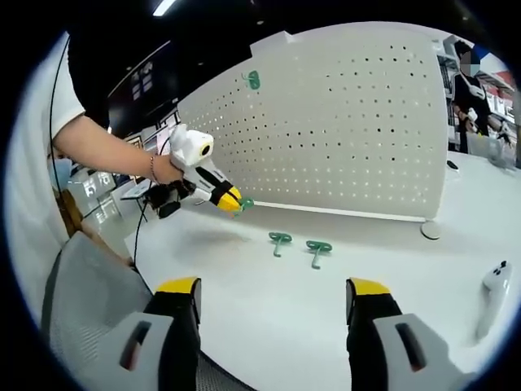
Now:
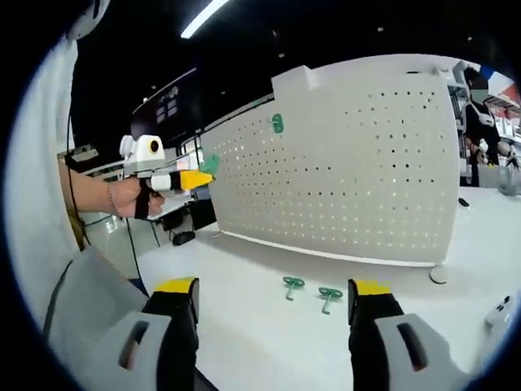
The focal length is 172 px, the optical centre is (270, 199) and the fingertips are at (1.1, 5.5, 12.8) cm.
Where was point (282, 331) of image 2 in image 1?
[272, 291]
